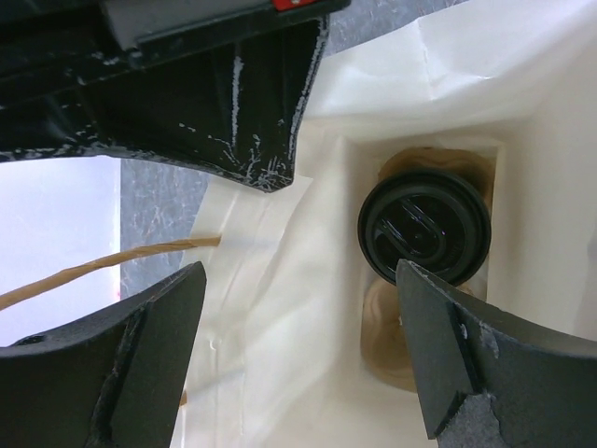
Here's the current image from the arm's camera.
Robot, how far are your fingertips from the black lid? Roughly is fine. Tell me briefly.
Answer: approx 13 cm
